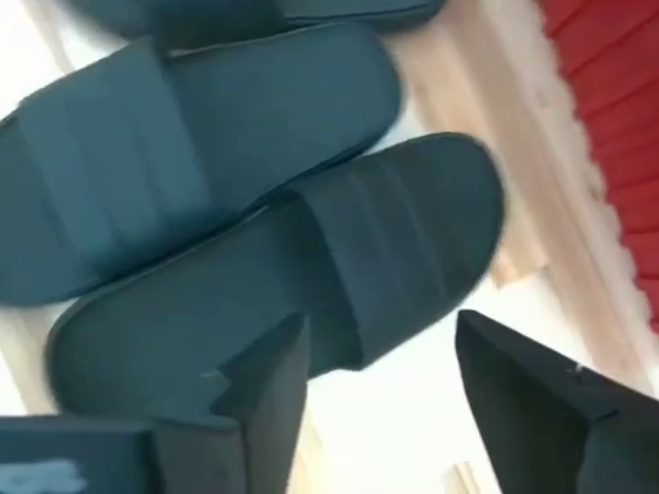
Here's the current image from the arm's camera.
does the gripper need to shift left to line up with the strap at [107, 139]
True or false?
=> true
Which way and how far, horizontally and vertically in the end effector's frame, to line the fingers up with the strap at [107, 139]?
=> 11.1cm to the left; 3.3cm up
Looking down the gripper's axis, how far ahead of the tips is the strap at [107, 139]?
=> around 9.8cm
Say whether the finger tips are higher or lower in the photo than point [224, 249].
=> lower
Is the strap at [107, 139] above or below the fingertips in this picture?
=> above
